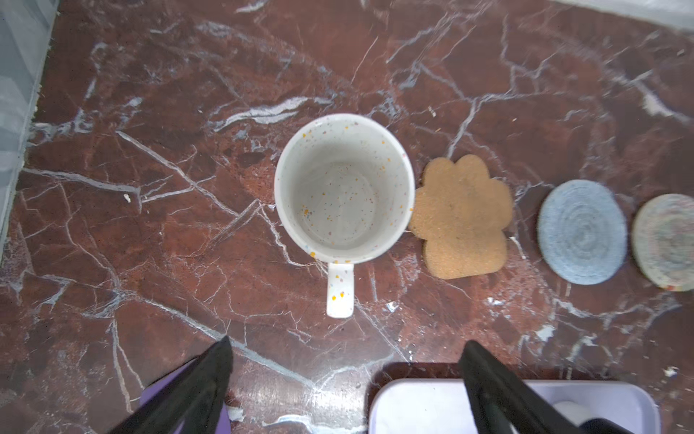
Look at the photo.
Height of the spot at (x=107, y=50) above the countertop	0.00 metres
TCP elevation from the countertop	0.16 metres
